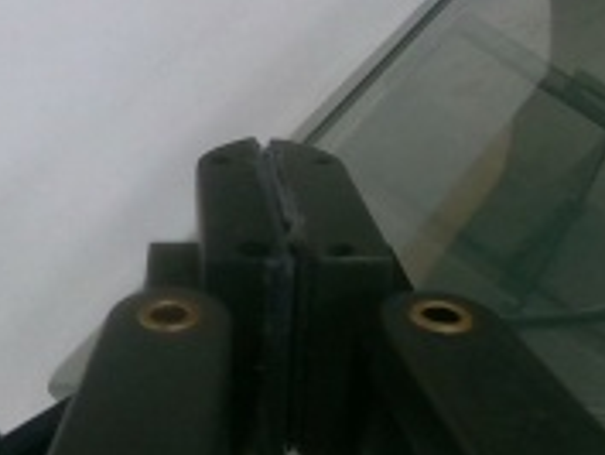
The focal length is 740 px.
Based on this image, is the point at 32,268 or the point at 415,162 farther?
the point at 415,162

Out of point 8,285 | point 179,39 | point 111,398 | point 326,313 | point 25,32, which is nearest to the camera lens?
point 111,398

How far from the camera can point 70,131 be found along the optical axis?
24.5 centimetres

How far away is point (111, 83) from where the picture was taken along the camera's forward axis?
10.33 inches

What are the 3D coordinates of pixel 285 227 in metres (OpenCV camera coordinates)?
(-0.002, 0.000, 0.097)

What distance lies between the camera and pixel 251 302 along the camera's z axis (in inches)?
3.51

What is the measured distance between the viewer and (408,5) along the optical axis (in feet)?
1.105

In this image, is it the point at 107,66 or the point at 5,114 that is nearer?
the point at 5,114

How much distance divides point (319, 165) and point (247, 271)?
0.109ft

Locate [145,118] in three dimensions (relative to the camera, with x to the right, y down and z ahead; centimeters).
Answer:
(-5.5, -3.8, 25.8)

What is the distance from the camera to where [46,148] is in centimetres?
23.8

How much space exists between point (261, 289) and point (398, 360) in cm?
2.1

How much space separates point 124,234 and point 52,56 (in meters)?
0.079

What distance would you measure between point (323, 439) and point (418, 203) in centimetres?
18.1

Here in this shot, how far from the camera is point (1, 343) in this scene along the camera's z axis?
198 millimetres

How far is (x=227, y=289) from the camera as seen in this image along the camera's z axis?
0.089 m

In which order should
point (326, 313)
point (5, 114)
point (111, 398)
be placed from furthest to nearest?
point (5, 114) > point (326, 313) > point (111, 398)

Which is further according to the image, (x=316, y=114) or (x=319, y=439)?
(x=316, y=114)

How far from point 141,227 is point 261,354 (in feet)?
0.492

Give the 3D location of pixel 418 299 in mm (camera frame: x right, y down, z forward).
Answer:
(13, 8, 85)

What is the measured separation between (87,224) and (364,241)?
15.5 cm

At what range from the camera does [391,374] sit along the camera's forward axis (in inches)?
3.04

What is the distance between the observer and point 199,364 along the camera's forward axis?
7.2 cm
